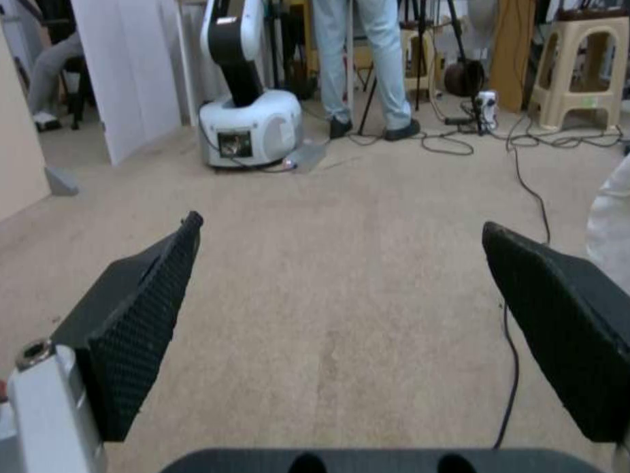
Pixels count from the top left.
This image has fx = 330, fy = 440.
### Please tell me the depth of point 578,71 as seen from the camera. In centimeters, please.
180.4 centimeters

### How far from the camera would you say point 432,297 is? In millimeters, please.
853 millimeters

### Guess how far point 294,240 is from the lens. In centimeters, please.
113.4 centimeters

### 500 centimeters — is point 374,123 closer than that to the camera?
Yes

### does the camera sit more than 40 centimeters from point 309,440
Yes

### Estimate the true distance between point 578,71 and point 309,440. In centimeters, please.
211.6 centimeters

